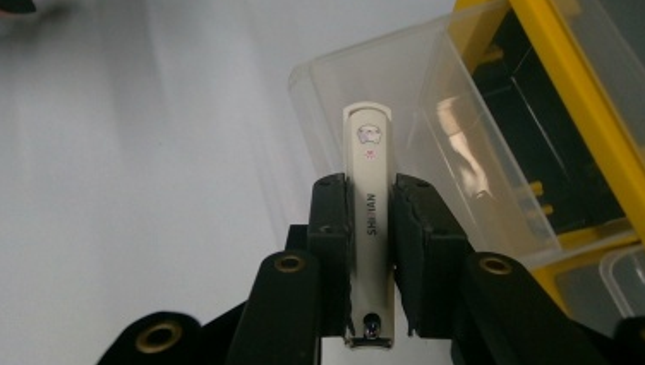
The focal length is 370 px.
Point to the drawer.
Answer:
[398,132]

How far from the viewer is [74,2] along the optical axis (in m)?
0.322

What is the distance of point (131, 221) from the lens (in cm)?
26.1

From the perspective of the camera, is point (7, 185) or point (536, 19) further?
point (7, 185)

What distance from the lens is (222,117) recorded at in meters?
0.282

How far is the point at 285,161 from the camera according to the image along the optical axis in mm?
267

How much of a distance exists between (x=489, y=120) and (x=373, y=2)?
0.190m

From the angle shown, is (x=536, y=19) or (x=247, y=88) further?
(x=247, y=88)

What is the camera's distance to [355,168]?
9.1 cm

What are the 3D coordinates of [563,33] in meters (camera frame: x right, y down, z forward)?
(0.097, -0.060, 0.146)

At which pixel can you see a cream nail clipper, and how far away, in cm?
(369, 220), 8.8 cm

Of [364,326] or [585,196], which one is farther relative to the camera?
[585,196]

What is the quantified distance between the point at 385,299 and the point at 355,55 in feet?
0.402

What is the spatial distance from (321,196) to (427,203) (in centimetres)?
2.3

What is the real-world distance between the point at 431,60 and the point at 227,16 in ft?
0.642

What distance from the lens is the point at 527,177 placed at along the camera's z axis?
227 millimetres

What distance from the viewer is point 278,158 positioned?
26.9cm

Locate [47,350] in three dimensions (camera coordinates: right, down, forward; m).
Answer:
(-0.173, 0.105, 0.239)

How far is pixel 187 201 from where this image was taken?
263mm
